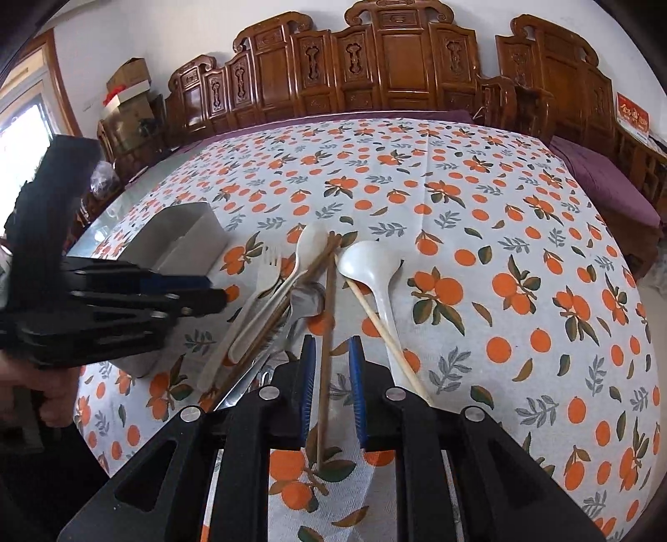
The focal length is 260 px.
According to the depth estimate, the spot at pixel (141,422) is 157 millimeters from the camera.
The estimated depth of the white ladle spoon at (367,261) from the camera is 206 millimeters.
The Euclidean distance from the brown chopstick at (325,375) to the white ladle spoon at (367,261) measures 95 millimeters.
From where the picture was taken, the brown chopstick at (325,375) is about 169 millimeters away.
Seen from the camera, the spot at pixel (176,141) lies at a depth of 1546 millimeters.
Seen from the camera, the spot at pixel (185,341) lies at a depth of 209 millimeters.
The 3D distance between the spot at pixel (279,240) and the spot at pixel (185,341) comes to 145 millimeters.
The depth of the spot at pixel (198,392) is 174 millimeters.
